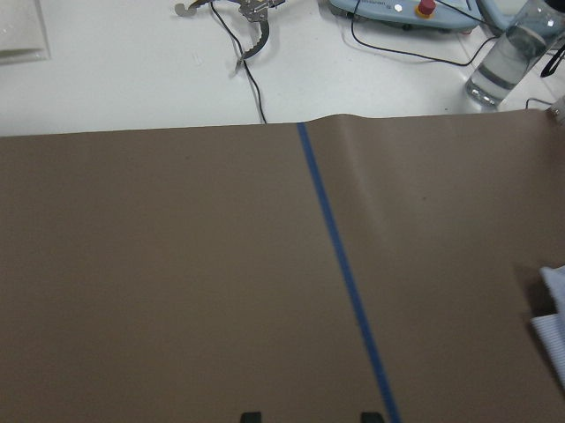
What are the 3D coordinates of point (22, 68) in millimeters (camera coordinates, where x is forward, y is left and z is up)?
(565, 360, 202)

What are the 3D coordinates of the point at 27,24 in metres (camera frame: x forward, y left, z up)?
(0.593, 0.371, 0.277)

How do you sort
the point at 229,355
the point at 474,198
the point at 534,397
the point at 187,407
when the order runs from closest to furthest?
the point at 187,407 → the point at 229,355 → the point at 534,397 → the point at 474,198

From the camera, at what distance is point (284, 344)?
369 millimetres

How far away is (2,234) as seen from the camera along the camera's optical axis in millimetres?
365

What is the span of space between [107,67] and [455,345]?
1.892 ft

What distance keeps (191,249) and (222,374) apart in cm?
11.6

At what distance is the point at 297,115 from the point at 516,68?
0.35 m

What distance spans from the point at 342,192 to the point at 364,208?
0.03m

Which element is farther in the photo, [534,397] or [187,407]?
[534,397]

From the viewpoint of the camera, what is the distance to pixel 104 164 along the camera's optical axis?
1.358 feet

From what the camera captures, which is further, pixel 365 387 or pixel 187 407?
pixel 365 387

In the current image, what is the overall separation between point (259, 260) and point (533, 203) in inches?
13.60

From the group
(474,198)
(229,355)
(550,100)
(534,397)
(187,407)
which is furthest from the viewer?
(550,100)

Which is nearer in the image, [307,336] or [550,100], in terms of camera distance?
[307,336]

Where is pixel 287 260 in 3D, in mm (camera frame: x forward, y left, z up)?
(405, -4, -46)

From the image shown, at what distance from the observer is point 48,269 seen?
0.36 metres

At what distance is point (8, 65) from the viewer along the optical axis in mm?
562

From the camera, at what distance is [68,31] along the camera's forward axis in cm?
61.0

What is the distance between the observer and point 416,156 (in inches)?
19.41

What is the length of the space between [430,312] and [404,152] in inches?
7.52

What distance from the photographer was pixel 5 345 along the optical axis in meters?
0.33

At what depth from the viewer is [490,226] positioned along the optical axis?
468 millimetres
